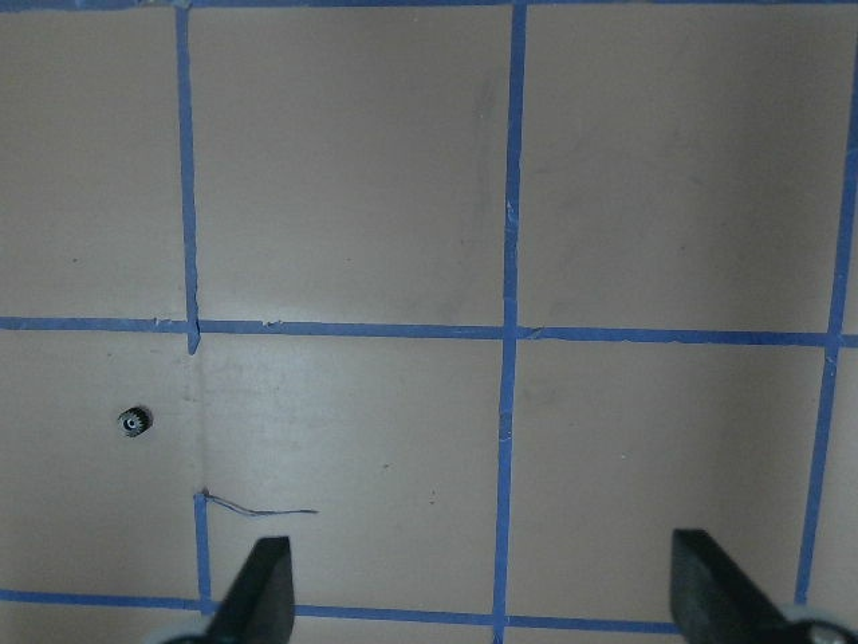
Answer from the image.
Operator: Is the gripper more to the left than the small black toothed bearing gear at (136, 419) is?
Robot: No.
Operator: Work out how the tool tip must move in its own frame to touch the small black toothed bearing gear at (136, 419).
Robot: 0.248 m to the left; 0.057 m down; 0.331 m forward.
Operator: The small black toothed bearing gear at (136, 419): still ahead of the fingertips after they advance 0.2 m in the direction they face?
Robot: Yes.
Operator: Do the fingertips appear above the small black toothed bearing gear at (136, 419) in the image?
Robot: No.
